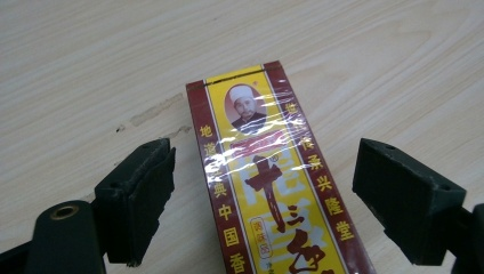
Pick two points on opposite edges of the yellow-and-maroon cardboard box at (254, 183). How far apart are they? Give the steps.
True size ~ 5.8 cm
Edge pixels: (209, 195), (326, 166)
Size in the image = sqrt((326 - 209)**2 + (195 - 166)**2) = 121 px
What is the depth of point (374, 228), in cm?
12.9
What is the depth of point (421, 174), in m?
0.068
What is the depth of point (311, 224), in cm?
10.9
